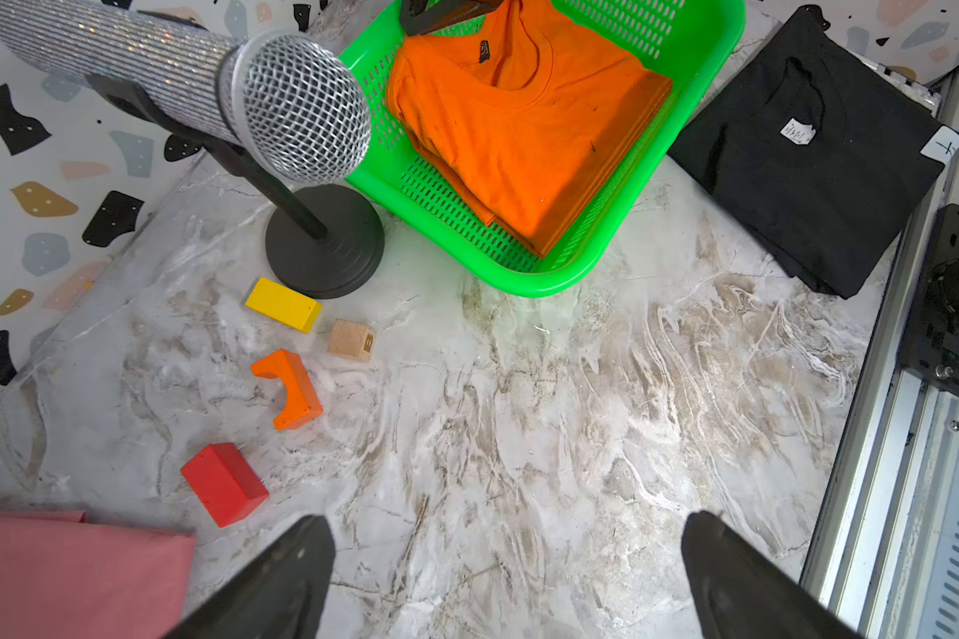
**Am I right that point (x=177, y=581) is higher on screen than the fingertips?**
no

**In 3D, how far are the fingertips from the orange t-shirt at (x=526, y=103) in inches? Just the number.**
16

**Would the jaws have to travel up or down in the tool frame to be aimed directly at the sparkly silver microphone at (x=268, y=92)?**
up

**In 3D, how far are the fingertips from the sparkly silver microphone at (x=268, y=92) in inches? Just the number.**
6

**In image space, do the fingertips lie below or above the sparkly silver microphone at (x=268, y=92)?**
below

